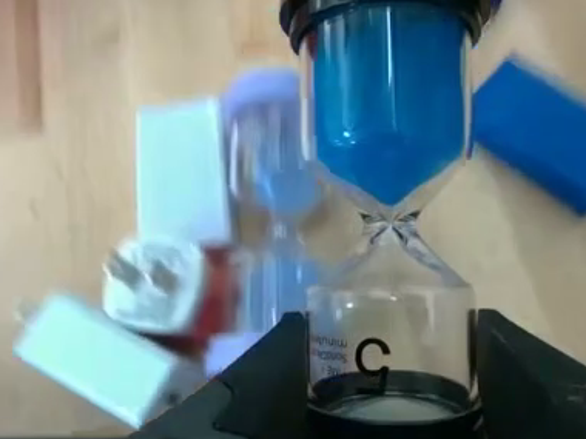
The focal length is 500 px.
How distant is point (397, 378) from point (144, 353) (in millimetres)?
87

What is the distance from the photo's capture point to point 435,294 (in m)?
0.088

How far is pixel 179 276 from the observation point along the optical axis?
0.154 meters

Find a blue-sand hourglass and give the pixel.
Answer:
[389,147]

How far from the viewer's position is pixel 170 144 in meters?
0.195

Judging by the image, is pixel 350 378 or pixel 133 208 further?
pixel 133 208

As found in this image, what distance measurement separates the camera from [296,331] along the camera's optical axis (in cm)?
9.1

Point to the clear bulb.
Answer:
(389, 325)

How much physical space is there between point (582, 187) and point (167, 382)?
151 mm

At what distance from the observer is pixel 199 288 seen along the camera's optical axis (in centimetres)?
15.1

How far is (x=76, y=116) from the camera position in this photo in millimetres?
223

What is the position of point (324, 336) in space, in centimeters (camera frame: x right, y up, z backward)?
(0.6, -2.2, -9.1)

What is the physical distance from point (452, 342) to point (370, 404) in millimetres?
19

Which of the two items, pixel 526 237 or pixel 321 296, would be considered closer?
pixel 321 296

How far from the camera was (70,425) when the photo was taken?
177 mm

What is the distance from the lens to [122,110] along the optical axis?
0.726 ft

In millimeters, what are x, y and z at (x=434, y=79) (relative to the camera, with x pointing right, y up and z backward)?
(27, 26, -93)

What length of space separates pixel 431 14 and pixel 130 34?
0.586 ft

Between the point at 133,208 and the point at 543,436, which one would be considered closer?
the point at 543,436
